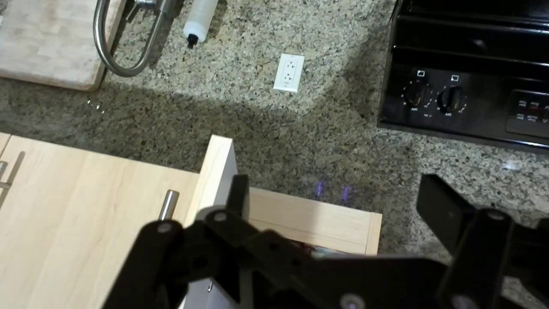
What's the actual width across the white wall outlet near (290,65)? In inches, please. Just the number.
=> 2.7
What's the camera's distance to the white wall outlet near (290,65)? In inches, please. Just the number.
=> 34.7
How much is the distance from the white wall outlet near (290,65) to the curved metal faucet near (126,71)? In inches, please. Just the number.
=> 16.9
